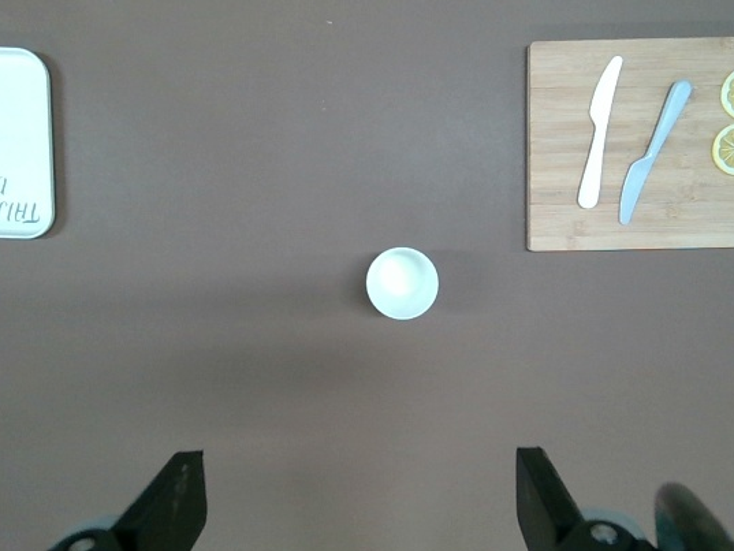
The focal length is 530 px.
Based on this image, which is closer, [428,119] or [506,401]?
[428,119]

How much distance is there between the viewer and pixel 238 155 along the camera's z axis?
2.062 feet

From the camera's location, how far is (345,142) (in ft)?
2.030

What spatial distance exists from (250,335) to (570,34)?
0.517m

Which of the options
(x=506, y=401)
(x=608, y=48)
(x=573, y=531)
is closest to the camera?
(x=573, y=531)

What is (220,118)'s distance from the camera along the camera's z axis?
0.624 meters

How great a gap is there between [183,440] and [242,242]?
10.38 inches

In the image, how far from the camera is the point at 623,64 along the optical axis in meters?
0.578

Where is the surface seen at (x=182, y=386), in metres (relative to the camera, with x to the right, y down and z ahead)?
(-0.228, 0.137, 0.671)

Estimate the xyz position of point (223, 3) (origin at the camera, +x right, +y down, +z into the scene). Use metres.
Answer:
(-0.164, -0.313, 0.606)

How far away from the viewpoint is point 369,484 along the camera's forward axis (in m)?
0.673

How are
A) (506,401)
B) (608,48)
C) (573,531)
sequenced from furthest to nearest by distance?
(506,401) > (608,48) > (573,531)

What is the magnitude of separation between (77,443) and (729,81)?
2.958 feet

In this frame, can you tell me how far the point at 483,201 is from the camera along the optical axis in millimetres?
617

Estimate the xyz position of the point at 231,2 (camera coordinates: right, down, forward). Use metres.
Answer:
(-0.155, -0.314, 0.606)

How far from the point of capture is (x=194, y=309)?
0.657 m

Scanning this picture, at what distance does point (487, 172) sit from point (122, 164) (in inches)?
17.02

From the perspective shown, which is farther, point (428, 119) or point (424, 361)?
point (424, 361)

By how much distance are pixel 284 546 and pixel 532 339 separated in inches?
16.25

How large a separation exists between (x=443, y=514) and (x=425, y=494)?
36 mm

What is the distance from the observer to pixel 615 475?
652 mm

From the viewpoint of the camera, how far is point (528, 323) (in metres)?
0.633

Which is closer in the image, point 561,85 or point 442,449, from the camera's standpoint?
point 561,85
